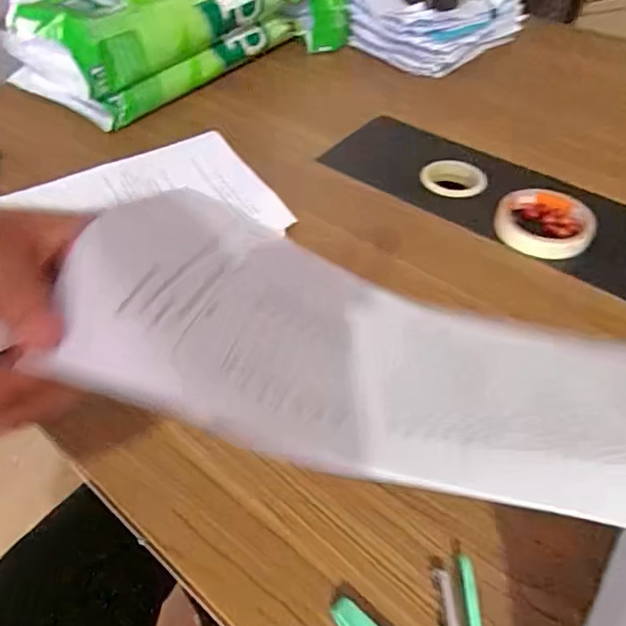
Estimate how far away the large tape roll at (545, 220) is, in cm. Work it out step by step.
Edges: (493, 224), (596, 224)
Physical size ≈ 10.6 cm
Apparent size = 596 - 493 = 103 px
Focal length ≈ 570 px
Depth = focal length × physical size / apparent size = 570 × 10.6 / 103 = 58.7 cm
